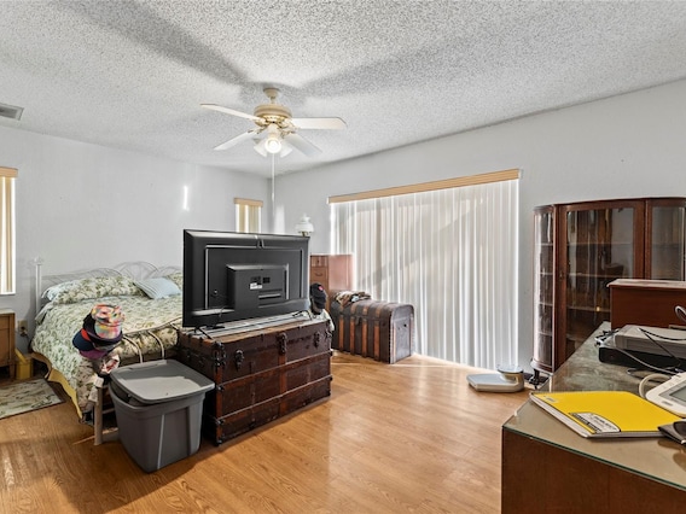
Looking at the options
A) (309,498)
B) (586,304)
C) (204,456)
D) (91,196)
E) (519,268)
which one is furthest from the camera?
(91,196)

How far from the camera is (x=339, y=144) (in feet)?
13.7

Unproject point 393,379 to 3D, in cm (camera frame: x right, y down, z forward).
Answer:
(49, 120, 346)

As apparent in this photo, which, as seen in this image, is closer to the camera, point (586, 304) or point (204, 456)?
point (204, 456)

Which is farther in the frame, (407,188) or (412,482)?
(407,188)

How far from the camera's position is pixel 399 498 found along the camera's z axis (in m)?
1.80

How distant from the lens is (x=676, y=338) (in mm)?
1343

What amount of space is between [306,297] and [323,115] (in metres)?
1.69

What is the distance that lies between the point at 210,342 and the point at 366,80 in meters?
2.14

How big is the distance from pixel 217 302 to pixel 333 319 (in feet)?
7.37

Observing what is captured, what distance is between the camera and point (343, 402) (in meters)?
2.94

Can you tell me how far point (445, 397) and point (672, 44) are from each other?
9.42 ft

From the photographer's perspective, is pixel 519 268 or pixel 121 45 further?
pixel 519 268

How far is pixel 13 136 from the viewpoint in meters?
3.67

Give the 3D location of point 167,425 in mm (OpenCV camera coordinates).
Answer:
(-1009, 967, 2030)

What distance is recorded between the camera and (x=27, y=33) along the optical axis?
2044mm

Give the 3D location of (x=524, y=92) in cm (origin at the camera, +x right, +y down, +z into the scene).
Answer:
(144, -130, 282)

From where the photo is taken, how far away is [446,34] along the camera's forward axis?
6.77 feet

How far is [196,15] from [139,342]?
2091mm

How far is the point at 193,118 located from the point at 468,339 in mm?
3566

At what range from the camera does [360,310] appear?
4.23 meters

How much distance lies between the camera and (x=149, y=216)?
4.67 meters

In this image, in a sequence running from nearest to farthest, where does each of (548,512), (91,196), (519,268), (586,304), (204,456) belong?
1. (548,512)
2. (204,456)
3. (586,304)
4. (519,268)
5. (91,196)
